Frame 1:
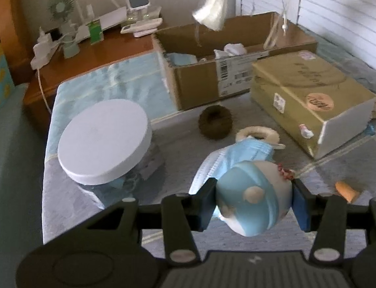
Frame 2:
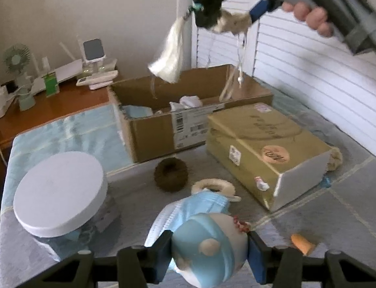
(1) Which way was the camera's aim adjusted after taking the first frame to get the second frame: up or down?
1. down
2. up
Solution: 2
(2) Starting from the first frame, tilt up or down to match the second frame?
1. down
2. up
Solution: 2
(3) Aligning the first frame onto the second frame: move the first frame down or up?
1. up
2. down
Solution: 2
